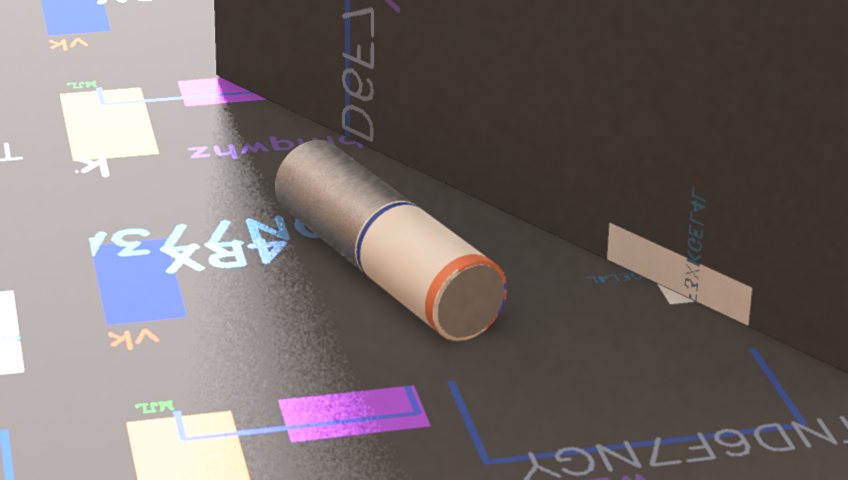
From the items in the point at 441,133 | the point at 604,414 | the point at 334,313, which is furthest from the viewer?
the point at 441,133

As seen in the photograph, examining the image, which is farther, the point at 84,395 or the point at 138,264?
the point at 138,264

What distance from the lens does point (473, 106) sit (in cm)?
50.1

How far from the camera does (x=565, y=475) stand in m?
0.416

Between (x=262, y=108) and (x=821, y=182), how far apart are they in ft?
0.550

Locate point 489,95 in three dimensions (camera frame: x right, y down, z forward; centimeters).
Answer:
(1.5, -3.2, 49.6)

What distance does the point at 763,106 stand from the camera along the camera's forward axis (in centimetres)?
44.0

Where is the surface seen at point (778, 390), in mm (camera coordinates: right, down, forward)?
(71, 30, 443)

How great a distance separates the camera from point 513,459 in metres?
0.420

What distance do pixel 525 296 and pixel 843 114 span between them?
0.084 meters

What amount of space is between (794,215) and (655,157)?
3.6cm

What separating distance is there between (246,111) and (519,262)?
9.9 centimetres

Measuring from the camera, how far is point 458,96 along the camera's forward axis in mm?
504

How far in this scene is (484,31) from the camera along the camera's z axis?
1.610 feet

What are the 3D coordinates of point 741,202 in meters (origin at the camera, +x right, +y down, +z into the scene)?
(0.065, -0.008, 0.453)

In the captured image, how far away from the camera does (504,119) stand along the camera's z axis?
0.496 metres

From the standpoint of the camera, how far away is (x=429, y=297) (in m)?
0.449

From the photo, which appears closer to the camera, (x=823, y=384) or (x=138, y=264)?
(x=823, y=384)

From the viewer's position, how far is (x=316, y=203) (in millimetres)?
482

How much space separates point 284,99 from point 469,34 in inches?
2.86

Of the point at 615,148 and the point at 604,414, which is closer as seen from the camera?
the point at 604,414

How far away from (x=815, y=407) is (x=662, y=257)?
0.054m

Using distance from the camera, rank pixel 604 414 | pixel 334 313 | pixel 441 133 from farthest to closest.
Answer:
pixel 441 133 → pixel 334 313 → pixel 604 414
